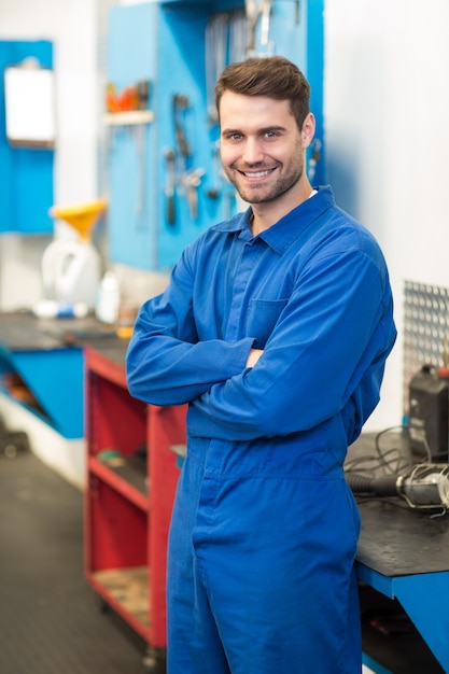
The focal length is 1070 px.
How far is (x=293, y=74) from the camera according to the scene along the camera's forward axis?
2008 mm

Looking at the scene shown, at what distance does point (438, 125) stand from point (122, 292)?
2.39 metres

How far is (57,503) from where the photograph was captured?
5023 millimetres

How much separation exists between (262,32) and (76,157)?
6.83ft

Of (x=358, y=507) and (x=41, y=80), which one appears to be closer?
(x=358, y=507)

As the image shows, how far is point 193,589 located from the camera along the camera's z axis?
81.4 inches

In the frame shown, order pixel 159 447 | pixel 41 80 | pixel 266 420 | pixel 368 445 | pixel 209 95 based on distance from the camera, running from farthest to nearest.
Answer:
pixel 41 80, pixel 209 95, pixel 159 447, pixel 368 445, pixel 266 420

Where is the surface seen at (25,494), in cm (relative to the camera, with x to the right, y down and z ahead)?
(-95, 76, 514)

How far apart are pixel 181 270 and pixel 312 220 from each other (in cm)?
34

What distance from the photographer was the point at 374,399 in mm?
2047

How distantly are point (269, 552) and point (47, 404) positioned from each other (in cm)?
222

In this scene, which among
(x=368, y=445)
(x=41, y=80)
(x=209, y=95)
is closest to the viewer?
(x=368, y=445)

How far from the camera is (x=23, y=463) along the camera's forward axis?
5684 mm

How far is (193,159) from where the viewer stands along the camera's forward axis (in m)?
3.94

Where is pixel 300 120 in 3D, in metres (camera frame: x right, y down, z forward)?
(0.14, -0.41, 2.03)

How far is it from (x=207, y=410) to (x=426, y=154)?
1.01 meters

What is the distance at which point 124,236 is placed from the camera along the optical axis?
14.0 feet

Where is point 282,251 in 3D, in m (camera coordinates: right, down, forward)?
(0.11, -0.16, 2.03)

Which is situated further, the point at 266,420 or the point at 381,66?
the point at 381,66

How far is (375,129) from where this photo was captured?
285 centimetres

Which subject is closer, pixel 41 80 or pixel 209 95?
pixel 209 95

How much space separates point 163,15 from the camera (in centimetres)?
386

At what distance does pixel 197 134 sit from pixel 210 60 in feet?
0.91
